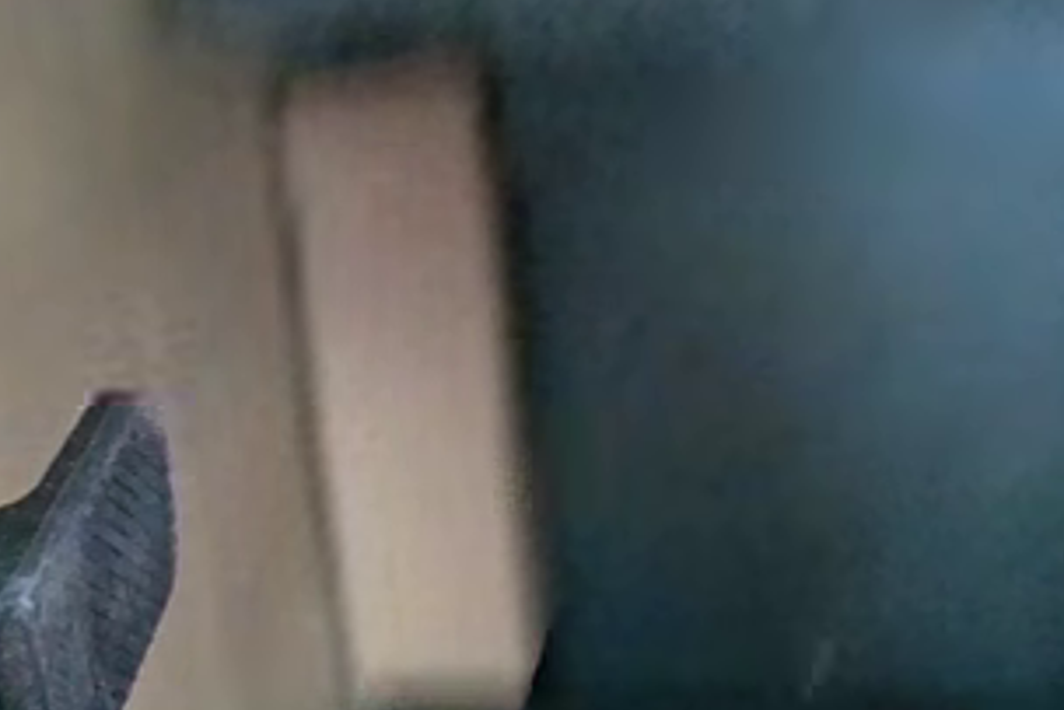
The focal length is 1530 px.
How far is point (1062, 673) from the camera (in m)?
0.432
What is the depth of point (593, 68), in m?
0.383
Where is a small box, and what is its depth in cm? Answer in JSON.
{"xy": [411, 386], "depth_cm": 42.4}
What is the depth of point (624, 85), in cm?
38.4
